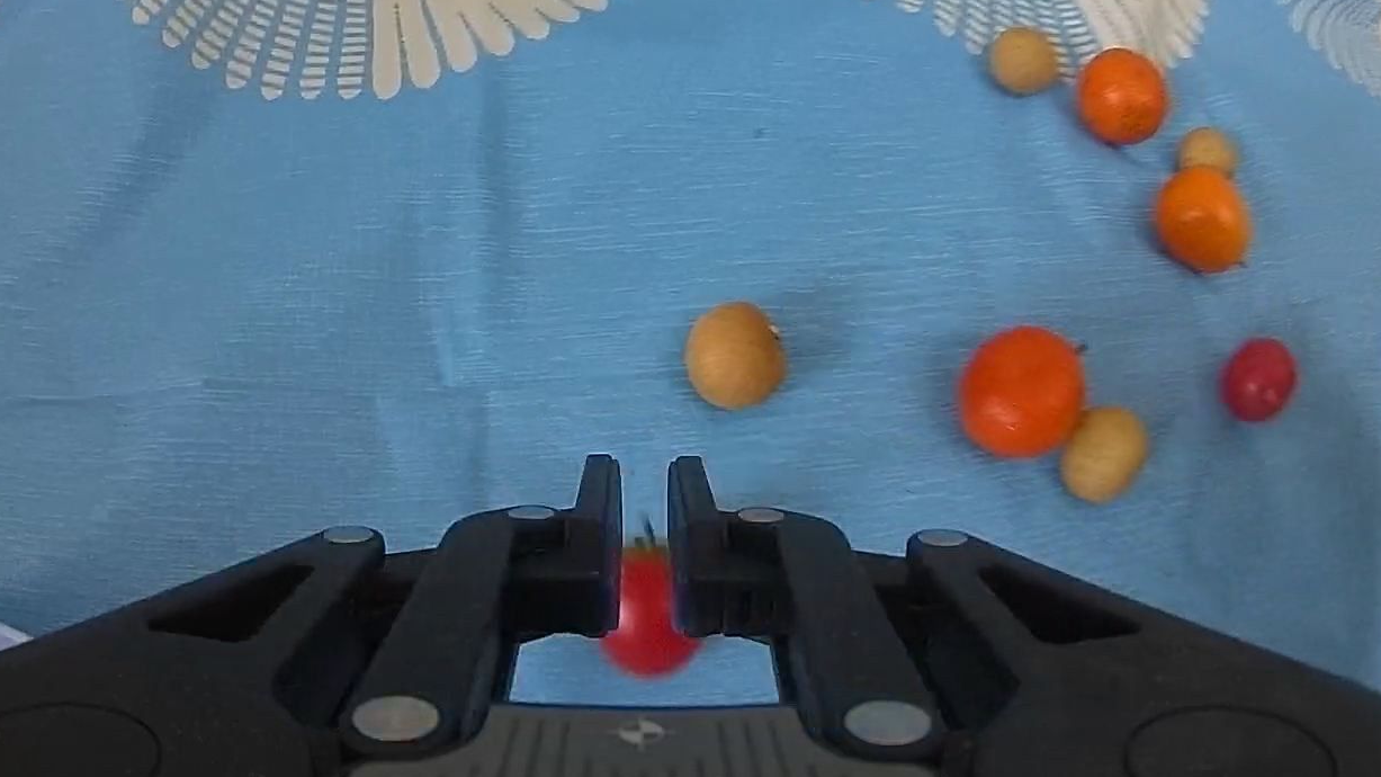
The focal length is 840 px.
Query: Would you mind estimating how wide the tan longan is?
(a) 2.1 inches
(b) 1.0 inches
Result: b
